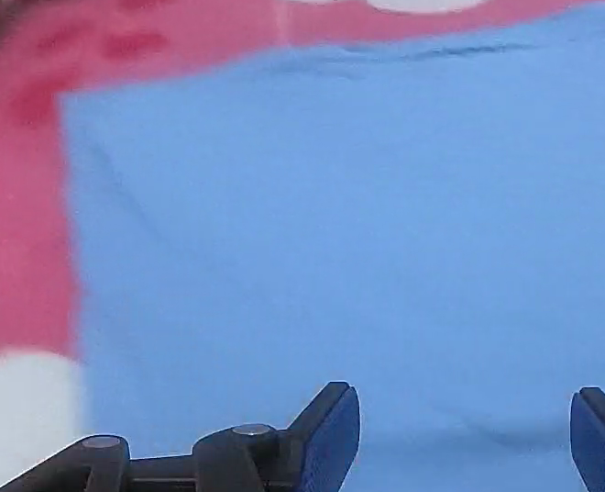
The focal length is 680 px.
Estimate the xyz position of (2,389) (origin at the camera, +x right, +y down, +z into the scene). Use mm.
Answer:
(-108, 49, 224)

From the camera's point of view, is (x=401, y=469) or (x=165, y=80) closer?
(x=401, y=469)

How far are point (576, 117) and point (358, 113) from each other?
109mm

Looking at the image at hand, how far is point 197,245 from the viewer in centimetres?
26.2

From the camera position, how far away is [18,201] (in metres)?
0.30

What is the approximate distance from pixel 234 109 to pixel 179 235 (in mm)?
91

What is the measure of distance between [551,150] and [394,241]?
0.10 metres

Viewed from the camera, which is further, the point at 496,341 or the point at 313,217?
the point at 313,217

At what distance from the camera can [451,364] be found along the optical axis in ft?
0.71

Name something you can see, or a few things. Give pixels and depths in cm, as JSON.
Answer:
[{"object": "light blue garment", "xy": [480, 223], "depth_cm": 26.6}, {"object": "pink flowered bedspread", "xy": [169, 21], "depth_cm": 46.4}]

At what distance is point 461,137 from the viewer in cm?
31.3

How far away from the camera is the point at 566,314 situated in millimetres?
229

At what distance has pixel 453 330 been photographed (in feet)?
0.75

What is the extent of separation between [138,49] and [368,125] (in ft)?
0.63

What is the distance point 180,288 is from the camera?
9.72 inches

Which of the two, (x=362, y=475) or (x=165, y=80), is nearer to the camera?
(x=362, y=475)

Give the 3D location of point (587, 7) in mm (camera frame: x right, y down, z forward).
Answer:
(186, -162, 414)

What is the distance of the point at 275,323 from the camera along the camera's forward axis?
234mm
